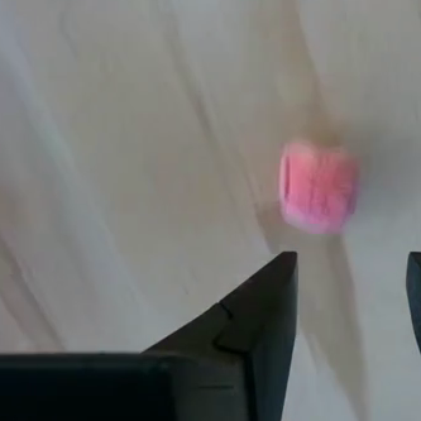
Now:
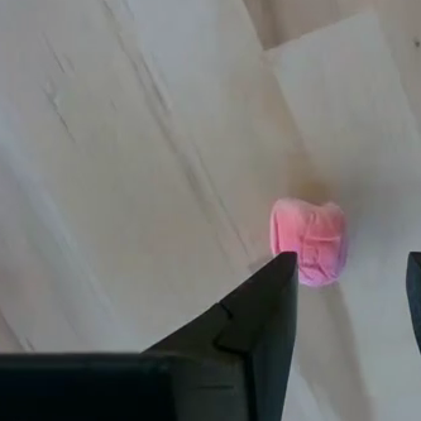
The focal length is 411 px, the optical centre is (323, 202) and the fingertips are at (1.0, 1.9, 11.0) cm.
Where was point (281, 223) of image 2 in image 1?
[292, 166]
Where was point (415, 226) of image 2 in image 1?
out of view
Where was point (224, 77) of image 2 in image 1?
[244, 10]
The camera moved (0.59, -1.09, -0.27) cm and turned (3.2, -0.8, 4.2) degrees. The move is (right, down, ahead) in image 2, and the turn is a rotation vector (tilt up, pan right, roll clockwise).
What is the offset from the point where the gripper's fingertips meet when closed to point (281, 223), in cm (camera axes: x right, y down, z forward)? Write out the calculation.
Match in image 1: (292, 166)
Lens distortion: small
Without the rotation = (292, 166) rotated by (-3.2, 0.8, -4.2) degrees = (296, 191)
Disparity in y = 191 − 223 = -32 px
Pixels from centre = 191 − 202 = -11 px
Depth = (focal length × move down − pixels from centre × move ahead) / disparity = (411 × (-1.09) − (-11) × (-0.27)) / (-32) = (-447.99 − 2.97) / (-32) = -450.96 / (-32) = 14.1 cm
Right of the camera = (x − centre x) × depth / focal length = (281 − 323) × 14.1 / 411 = -1.4 cm
Down from the camera = (y − centre y) × depth / focal length = (223 − 202) × 14.1 / 411 = 0.7 cm
Offset = (right, down, depth) − fingertips = (-1.4, 0.7, 14.1) − (1.0, 1.9, 11.0) = (-2.4, -1.2, 3.1) cm
Would the fingertips close on that exact spot? no
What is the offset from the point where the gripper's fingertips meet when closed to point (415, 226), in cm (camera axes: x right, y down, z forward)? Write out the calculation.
Match in image 1: out of view, so can't triangulate
Depth by eye ≈ 17.5 cm
Right of the camera = (x − centre x) × depth / focal length = (415 − 323) × 17.5 / 411 = 3.9 cm
Down from the camera = (y − centre y) × depth / focal length = (226 − 202) × 17.5 / 411 = 1.0 cm
Offset = (right, down, depth) − fingertips = (3.9, 1.0, 17.5) − (1.0, 1.9, 11.0) = (2.9, -0.9, 6.5) cm
Would the fingertips close on that exact spot? no
